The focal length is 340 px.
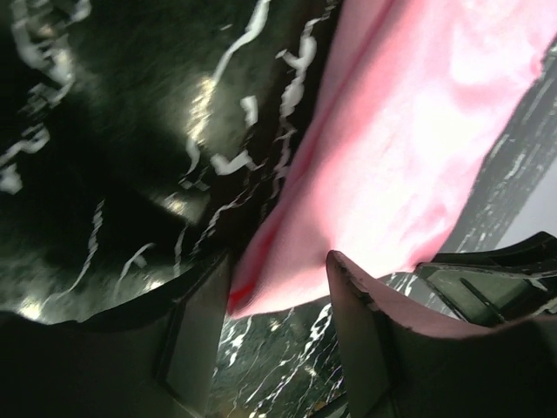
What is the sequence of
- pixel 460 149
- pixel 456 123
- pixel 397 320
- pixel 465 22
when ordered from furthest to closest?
1. pixel 460 149
2. pixel 456 123
3. pixel 465 22
4. pixel 397 320

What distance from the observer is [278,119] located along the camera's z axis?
13.1 cm

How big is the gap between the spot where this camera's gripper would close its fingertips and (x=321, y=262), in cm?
2.8

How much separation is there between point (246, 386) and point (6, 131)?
21.8 cm

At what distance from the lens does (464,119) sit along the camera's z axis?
0.673 ft

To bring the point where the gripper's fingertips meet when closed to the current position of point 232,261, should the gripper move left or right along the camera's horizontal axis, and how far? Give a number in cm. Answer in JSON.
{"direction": "left", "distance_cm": 1.9}

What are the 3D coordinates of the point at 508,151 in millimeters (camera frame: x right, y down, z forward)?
(256, -67, 375)

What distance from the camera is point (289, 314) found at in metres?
0.225

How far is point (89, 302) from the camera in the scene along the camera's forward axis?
0.385 feet

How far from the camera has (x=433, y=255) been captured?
29.6 cm

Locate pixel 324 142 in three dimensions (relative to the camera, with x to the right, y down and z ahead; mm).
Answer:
(18, -28, 136)

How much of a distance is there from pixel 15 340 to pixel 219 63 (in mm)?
91

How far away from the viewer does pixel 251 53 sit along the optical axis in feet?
0.358

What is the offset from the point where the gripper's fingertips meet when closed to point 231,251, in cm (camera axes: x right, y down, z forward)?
(-2.0, -0.2, 0.1)

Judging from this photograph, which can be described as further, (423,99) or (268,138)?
(423,99)

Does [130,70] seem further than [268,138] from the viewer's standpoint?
No

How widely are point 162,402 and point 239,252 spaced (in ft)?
0.283

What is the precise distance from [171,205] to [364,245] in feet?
0.380

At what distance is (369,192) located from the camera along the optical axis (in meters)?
0.168

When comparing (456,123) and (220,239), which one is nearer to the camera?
(220,239)

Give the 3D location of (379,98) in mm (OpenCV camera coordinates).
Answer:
(40, -46, 136)

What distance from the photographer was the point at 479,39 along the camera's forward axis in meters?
0.173

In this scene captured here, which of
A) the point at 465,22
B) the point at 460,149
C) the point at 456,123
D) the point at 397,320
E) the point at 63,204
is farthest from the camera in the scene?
the point at 460,149

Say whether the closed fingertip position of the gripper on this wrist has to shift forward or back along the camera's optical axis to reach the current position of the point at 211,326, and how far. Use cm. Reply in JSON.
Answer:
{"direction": "back", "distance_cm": 3.1}

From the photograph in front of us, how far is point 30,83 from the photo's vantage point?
0.251ft

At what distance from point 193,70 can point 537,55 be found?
0.810ft

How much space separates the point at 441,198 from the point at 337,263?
161mm
